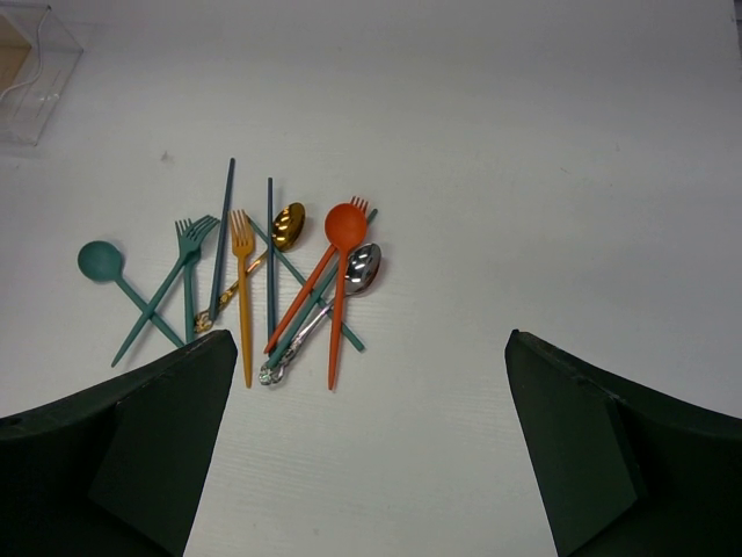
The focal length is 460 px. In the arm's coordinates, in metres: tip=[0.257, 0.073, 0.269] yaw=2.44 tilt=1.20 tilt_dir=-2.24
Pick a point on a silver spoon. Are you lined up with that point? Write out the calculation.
Silver spoon: at (364, 261)
Going straight down, the gripper lands at: (405, 404)
Gap right in the image ≈ -0.033 m
Gap up in the image ≈ 0.126 m
Image right, in the arm's axes = (cos(yaw), sin(yaw)) = (cos(2.44), sin(2.44)) = (-0.764, 0.645)
Image up, in the arm's axes = (-sin(yaw), cos(yaw)) = (-0.645, -0.764)
Move = gap right × image right + gap up × image up = -0.033 × (-0.764, 0.645) + 0.126 × (-0.645, -0.764) = (-0.056, -0.118) m
Target = tip + move = (0.257, 0.073) + (-0.056, -0.118) = (0.201, -0.045) m
Distance to move = √((-0.056)² + (-0.118)²) = 0.131 m
Lined up (within 0.02 m)? 0.131 ≥ 0.02, so no
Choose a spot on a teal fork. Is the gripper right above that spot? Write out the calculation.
Teal fork: at (194, 234)
Going straight down, the gripper lands at: (405, 404)
Gap right in the image ≈ -0.215 m
Gap up in the image ≈ 0.173 m
Image right, in the arm's axes = (cos(yaw), sin(yaw)) = (cos(2.44), sin(2.44)) = (-0.764, 0.645)
Image up, in the arm's axes = (-sin(yaw), cos(yaw)) = (-0.645, -0.764)
Move = gap right × image right + gap up × image up = -0.215 × (-0.764, 0.645) + 0.173 × (-0.645, -0.764) = (0.053, -0.271) m
Target = tip + move = (0.257, 0.073) + (0.053, -0.271) = (0.310, -0.198) m
Distance to move = √(0.053² + (-0.271)²) = 0.276 m
Lined up (within 0.02 m)? 0.276 ≥ 0.02, so no
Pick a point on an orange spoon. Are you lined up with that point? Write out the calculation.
Orange spoon: at (346, 225)
Going straight down, the gripper lands at: (405, 404)
Gap right in the image ≈ -0.052 m
Gap up in the image ≈ 0.167 m
Image right, in the arm's axes = (cos(yaw), sin(yaw)) = (cos(2.44), sin(2.44)) = (-0.764, 0.645)
Image up, in the arm's axes = (-sin(yaw), cos(yaw)) = (-0.645, -0.764)
Move = gap right × image right + gap up × image up = -0.052 × (-0.764, 0.645) + 0.167 × (-0.645, -0.764) = (-0.068, -0.161) m
Target = tip + move = (0.257, 0.073) + (-0.068, -0.161) = (0.189, -0.088) m
Distance to move = √((-0.068)² + (-0.161)²) = 0.175 m
Lined up (within 0.02 m)? 0.175 ≥ 0.02, so no
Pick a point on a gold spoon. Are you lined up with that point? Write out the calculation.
Gold spoon: at (290, 221)
Going straight down, the gripper lands at: (405, 404)
Gap right in the image ≈ -0.105 m
Gap up in the image ≈ 0.173 m
Image right, in the arm's axes = (cos(yaw), sin(yaw)) = (cos(2.44), sin(2.44)) = (-0.764, 0.645)
Image up, in the arm's axes = (-sin(yaw), cos(yaw)) = (-0.645, -0.764)
Move = gap right × image right + gap up × image up = -0.105 × (-0.764, 0.645) + 0.173 × (-0.645, -0.764) = (-0.031, -0.200) m
Target = tip + move = (0.257, 0.073) + (-0.031, -0.200) = (0.226, -0.127) m
Distance to move = √((-0.031)² + (-0.200)²) = 0.202 m
Lined up (within 0.02 m)? 0.202 ≥ 0.02, so no
